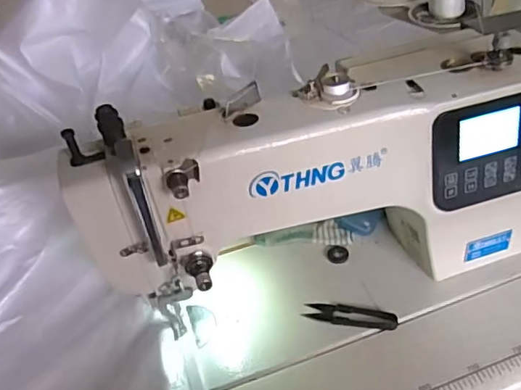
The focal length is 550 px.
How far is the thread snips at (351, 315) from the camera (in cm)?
58.0
